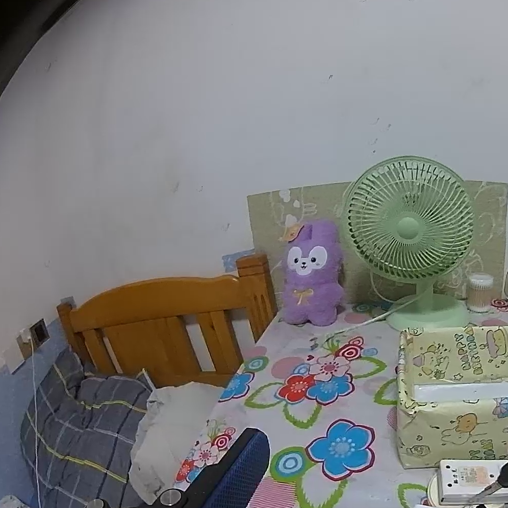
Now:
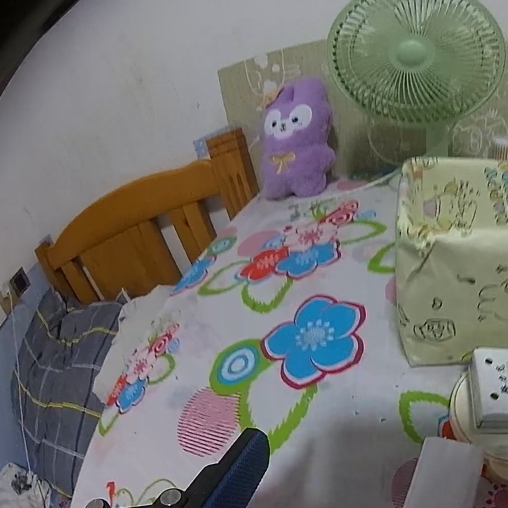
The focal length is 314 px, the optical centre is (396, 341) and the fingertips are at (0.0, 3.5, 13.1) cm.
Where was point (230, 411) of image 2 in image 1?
[289, 493]
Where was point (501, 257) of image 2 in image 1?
[452, 416]
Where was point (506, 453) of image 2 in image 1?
out of view
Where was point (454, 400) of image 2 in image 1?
[429, 487]
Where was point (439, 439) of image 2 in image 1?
[422, 506]
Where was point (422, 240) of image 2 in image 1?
[412, 410]
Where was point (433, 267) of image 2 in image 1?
[417, 421]
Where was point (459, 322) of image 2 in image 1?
[431, 446]
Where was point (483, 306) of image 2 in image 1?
[444, 439]
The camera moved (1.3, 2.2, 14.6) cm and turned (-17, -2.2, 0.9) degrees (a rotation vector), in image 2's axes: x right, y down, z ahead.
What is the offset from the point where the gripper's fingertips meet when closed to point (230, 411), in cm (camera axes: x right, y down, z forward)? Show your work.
Same point in image 1: (289, 493)
Lens distortion: large, but it mostly cancels out here
With the camera's turn undone = (289, 493) rotated by (17, 2.2, -0.9) degrees = (313, 390)
Shift in x = 313 − 230 = 83 px
Pixels from centre = 313 − 396 = -83 px
Depth = (focal length × move right − pixels from centre × move ahead) ÷ shift = (314 × 1.3 − (-83) × 14.6) ÷ 83 = (408.2 − (-1211.8)) ÷ 83 = 1620 ÷ 83 = 19.5 cm
Right of the camera ≈ -11.7 cm
Down from the camera ≈ 4.9 cm
Offset = (right, down, depth) − fingertips = (-11.7, 4.9, 19.5) − (0.0, 3.5, 13.1) = (-11.7, 1.4, 6.4) cm
Between the fingers? no
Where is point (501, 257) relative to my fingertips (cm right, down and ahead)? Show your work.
Same point in image 1: (452, 416)
Lens distortion: too large to triangulate
Depth by eye ≈ 13.6 cm
Right of the camera ≈ 4.8 cm
Down from the camera ≈ -3.9 cm
Offset = (right, down, depth) − fingertips = (4.8, -3.9, 13.6) − (0.0, 3.5, 13.1) = (4.8, -7.4, 0.5) cm
Between the fingers? no
